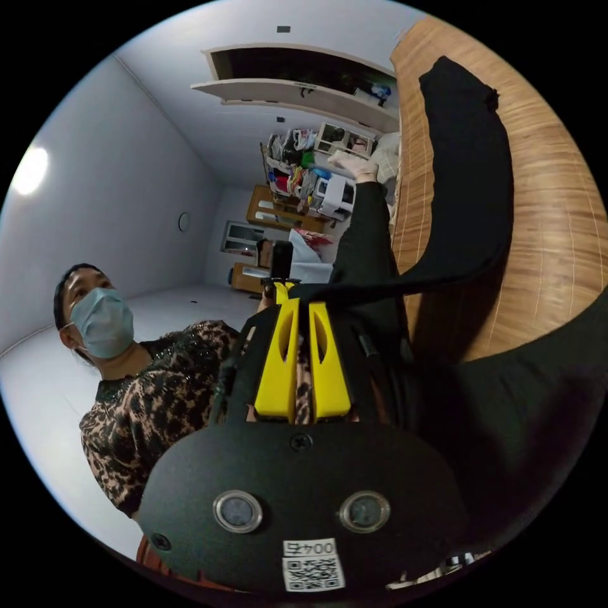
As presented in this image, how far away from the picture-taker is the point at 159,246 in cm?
243.8

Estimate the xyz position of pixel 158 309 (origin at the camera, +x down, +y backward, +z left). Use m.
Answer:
(0.008, -2.028, 2.121)

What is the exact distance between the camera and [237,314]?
269.2 cm

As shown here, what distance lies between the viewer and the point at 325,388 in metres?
0.067

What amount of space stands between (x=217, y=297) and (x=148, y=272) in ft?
4.722

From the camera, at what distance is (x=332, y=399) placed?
0.206 ft

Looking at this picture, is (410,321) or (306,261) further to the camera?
(306,261)

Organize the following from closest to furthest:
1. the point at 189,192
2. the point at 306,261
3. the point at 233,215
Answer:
the point at 306,261 < the point at 189,192 < the point at 233,215

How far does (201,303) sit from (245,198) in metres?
3.137

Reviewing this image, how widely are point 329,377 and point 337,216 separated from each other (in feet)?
9.151

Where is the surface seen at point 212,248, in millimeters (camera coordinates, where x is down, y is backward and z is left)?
(-1655, -4327, 2561)

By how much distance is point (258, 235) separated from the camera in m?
4.302

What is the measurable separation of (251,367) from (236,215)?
16.839 ft

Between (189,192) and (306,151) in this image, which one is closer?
(306,151)

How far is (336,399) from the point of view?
0.206ft

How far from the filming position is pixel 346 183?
201.1cm

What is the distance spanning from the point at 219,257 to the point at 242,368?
16.732ft

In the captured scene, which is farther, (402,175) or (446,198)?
(402,175)

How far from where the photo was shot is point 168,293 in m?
2.780

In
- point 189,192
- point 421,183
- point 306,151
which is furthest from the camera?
point 189,192

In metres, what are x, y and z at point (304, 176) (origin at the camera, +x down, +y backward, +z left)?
(-1.764, -1.983, 0.017)

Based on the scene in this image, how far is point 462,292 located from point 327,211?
2.526 meters

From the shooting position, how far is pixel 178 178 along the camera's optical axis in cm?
224.3
